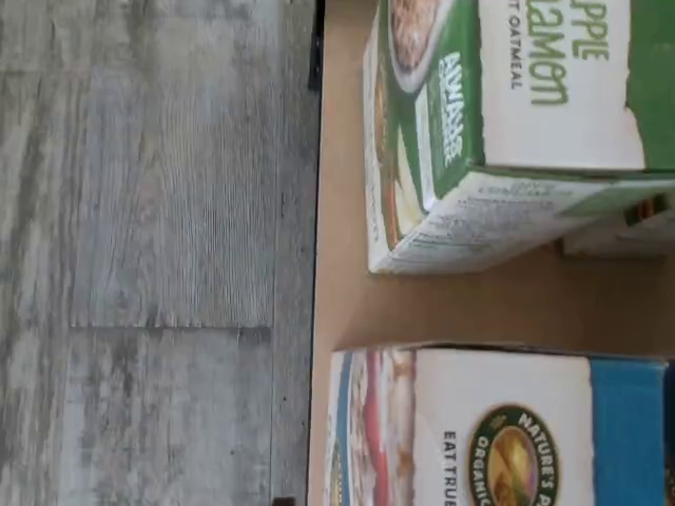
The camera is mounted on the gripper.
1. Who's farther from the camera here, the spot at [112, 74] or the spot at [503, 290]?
The spot at [112, 74]
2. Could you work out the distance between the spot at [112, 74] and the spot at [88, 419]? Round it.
9 in
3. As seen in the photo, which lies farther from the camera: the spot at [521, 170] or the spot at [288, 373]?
The spot at [288, 373]
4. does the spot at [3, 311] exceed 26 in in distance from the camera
No
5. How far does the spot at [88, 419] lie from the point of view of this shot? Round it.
16 in
